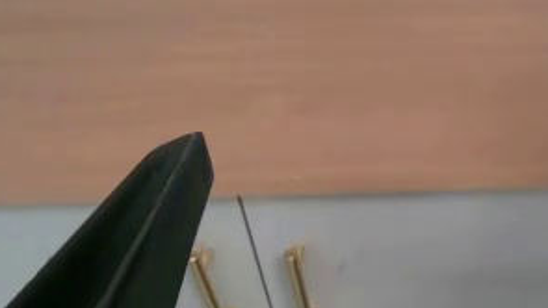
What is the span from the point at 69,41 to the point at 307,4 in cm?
24.2

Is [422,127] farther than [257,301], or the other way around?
[257,301]

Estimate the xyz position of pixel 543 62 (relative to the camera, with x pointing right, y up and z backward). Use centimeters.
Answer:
(24.0, 8.3, -51.3)

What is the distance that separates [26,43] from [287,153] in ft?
1.14

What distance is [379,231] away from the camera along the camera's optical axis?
47.6 cm

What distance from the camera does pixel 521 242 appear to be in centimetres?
47.3

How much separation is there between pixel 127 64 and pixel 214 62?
84mm

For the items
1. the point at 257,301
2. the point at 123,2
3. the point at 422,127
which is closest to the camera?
the point at 422,127

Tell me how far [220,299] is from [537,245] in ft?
0.95

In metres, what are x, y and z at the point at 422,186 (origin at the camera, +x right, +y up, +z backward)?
(0.107, -0.023, -0.428)

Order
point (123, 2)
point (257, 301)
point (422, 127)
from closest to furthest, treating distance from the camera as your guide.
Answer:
point (422, 127) → point (257, 301) → point (123, 2)

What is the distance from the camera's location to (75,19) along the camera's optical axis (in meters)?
0.70

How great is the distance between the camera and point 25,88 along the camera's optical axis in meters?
0.61

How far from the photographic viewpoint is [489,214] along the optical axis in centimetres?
44.8

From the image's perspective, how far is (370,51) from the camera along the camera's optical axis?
22.39 inches

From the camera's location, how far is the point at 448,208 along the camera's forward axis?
446mm

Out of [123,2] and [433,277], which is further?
[123,2]

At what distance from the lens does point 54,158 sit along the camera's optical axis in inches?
20.28

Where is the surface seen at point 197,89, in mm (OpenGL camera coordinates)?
(-64, 56, -560)

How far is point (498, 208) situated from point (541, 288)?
133 mm

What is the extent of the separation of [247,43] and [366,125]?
0.18 m

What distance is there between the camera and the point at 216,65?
587mm
